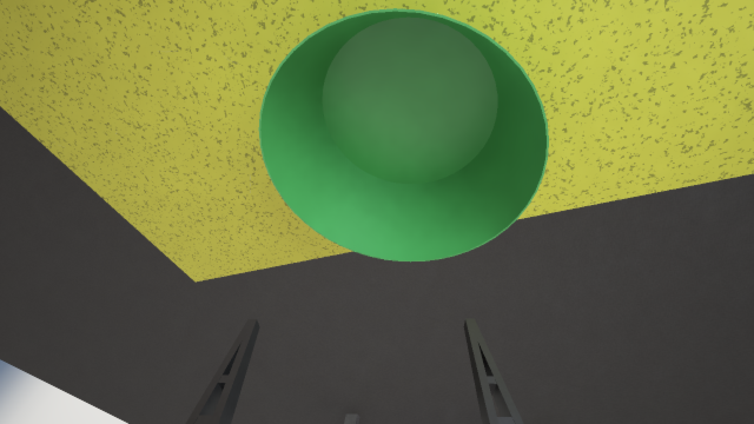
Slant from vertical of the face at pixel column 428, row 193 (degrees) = 15
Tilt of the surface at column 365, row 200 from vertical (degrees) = 14
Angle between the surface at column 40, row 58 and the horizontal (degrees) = 0
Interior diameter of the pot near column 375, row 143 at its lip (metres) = 0.234
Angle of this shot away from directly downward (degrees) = 42
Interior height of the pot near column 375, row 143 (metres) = 0.102
